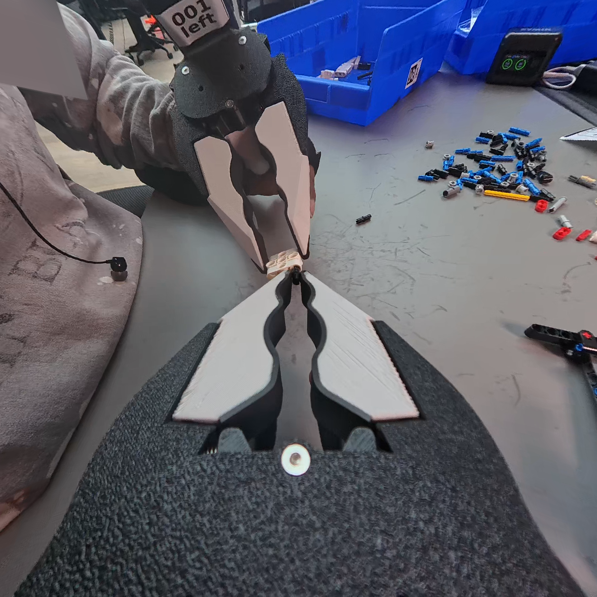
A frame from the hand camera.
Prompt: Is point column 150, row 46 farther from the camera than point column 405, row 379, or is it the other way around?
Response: point column 150, row 46

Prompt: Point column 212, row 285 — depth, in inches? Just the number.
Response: 9.1

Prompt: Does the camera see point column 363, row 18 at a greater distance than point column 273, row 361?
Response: yep

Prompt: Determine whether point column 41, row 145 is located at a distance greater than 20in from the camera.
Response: nope

